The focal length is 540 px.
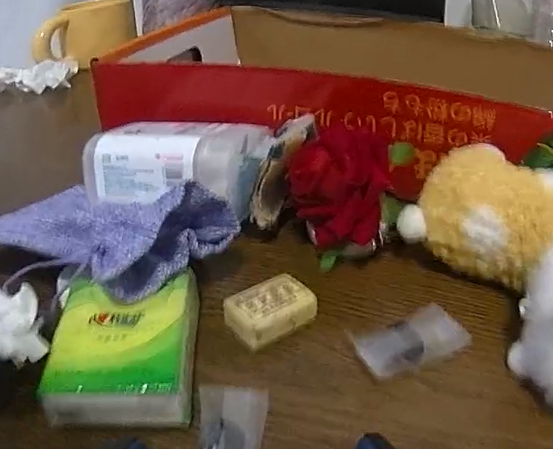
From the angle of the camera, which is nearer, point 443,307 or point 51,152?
point 443,307

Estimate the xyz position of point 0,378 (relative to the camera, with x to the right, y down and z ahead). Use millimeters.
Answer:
(-86, 46, 149)

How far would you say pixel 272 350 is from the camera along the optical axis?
0.677ft

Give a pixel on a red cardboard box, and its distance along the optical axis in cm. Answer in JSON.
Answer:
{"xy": [323, 105], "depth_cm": 29.3}

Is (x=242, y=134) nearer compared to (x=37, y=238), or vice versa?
(x=37, y=238)

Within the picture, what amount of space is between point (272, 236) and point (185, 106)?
0.339 ft

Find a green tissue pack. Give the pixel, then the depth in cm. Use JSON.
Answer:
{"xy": [123, 358], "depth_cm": 17.4}

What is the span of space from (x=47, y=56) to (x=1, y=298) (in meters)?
0.479

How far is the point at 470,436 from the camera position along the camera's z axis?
17.0 cm

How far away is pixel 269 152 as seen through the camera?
9.42 inches

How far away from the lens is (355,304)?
0.231m

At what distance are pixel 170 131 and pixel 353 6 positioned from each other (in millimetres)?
389

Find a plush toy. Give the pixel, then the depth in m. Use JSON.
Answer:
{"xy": [551, 259], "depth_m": 0.193}

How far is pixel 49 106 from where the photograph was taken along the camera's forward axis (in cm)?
50.0

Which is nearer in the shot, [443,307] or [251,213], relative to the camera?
[443,307]

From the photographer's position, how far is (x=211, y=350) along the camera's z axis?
0.675 feet

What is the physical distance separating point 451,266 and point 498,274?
2.4 cm

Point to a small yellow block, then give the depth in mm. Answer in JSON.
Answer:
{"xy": [272, 310], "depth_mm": 211}

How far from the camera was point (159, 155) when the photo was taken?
25.7 cm

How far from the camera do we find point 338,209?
9.45 inches

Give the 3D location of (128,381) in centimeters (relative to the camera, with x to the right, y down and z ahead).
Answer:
(-4.8, 5.0, 16.5)

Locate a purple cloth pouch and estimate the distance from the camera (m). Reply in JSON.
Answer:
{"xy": [120, 229], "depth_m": 0.200}
